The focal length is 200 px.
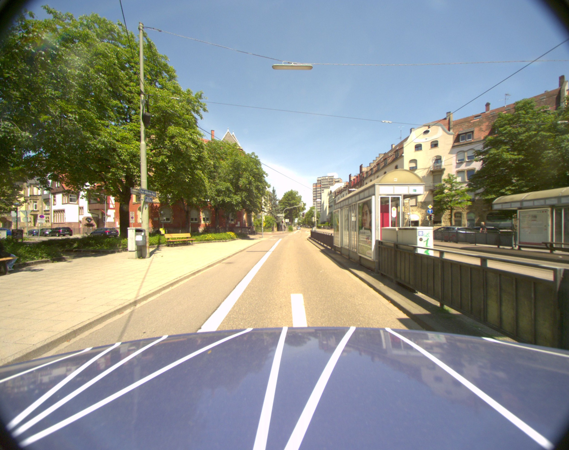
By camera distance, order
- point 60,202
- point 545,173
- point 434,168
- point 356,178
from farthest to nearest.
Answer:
point 356,178, point 60,202, point 434,168, point 545,173

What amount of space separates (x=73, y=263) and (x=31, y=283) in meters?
3.05

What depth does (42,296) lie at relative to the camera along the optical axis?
4.47 m

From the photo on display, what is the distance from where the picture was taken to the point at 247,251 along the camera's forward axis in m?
13.4

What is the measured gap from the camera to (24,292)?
15.3ft

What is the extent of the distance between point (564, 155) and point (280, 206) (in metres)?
48.6

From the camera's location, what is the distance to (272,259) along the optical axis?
9843 mm

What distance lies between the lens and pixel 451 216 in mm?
32344

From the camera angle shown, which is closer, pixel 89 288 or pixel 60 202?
pixel 89 288

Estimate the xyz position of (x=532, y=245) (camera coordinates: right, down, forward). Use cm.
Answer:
(1225, 88, 990)

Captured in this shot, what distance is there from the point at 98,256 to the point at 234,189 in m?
16.6

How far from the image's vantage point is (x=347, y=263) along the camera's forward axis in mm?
8252

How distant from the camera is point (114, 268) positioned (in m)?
7.29

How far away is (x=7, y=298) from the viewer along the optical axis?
4281 mm

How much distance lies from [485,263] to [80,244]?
67.3 feet

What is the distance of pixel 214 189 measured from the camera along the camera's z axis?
20.3 m

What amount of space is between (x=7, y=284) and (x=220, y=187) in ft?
50.8

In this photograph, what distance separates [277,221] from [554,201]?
49.7 m

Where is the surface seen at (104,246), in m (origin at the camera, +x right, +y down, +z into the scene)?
(-9.83, 1.05, 10.86)

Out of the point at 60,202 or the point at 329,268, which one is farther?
the point at 60,202

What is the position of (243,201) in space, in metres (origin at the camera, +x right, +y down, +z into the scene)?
(-4.87, -3.02, 23.24)

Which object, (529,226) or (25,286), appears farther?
(529,226)

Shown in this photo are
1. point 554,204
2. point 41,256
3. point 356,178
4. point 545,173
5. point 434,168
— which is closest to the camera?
point 41,256
